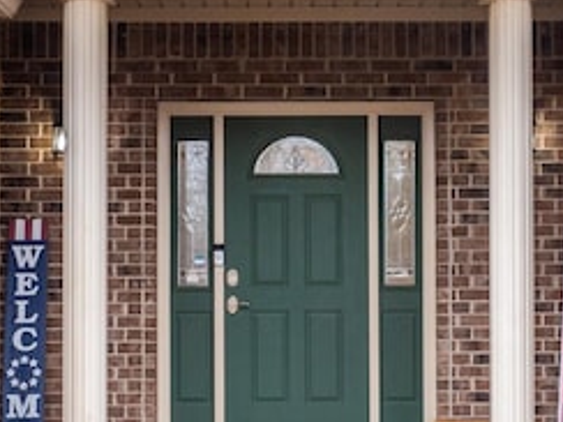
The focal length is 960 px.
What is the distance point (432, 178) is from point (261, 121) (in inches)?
41.2

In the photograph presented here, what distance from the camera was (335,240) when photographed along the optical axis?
219 inches

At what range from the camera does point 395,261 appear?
18.4 ft

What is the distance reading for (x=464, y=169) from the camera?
18.5 ft

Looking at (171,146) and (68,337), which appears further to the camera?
(171,146)

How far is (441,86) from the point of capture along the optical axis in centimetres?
566

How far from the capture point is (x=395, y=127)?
567 cm

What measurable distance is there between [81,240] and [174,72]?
1.75 m

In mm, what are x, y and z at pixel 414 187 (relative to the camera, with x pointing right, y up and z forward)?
(780, 132, 5655)

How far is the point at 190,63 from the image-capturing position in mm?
5661

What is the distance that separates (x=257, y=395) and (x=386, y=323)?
2.81ft

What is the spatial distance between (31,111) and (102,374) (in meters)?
2.08

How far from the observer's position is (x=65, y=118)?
4267 millimetres

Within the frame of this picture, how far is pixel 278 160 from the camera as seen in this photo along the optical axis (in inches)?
222

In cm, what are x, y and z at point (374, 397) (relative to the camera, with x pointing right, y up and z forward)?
(54, -108, 549)

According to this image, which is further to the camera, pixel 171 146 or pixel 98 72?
pixel 171 146

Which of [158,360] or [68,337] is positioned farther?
[158,360]

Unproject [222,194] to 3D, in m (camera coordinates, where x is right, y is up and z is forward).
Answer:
(-0.34, 0.09, 5.60)

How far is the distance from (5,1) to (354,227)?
229cm

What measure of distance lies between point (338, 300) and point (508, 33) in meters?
1.93

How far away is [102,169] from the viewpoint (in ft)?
13.9
